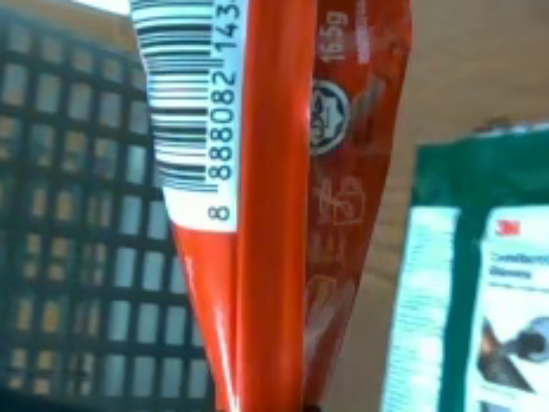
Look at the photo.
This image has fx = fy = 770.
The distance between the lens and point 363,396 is 47 centimetres.
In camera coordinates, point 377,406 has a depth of 46 centimetres.
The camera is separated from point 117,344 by 51 centimetres.
